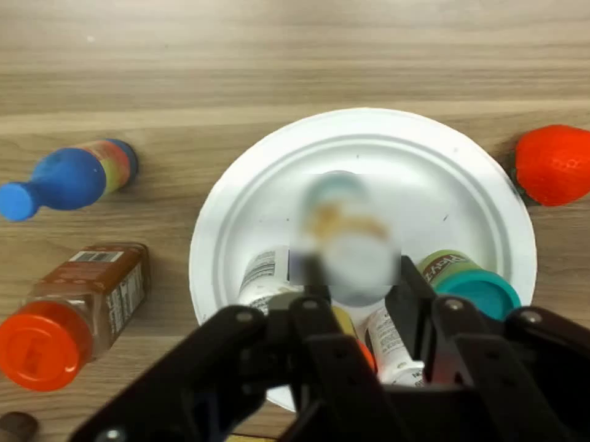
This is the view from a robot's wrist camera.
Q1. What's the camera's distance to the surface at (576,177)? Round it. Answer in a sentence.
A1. The surface at (576,177) sits 24 centimeters from the camera.

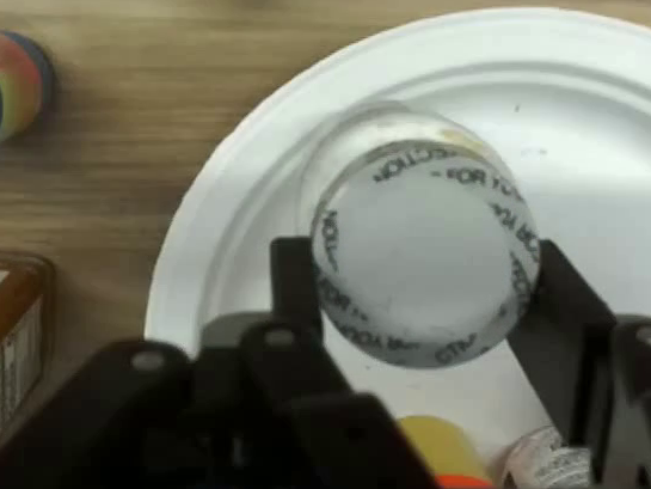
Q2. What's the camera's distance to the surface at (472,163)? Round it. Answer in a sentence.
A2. The surface at (472,163) sits 15 centimeters from the camera.

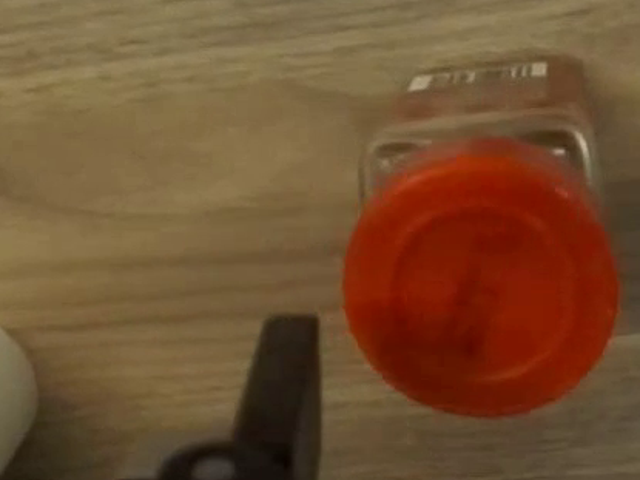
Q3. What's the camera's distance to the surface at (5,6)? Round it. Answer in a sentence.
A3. The surface at (5,6) sits 29 centimeters from the camera.

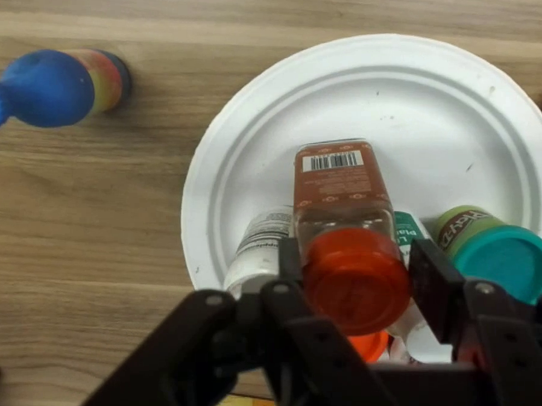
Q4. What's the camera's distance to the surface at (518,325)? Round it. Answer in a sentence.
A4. The surface at (518,325) sits 10 centimeters from the camera.

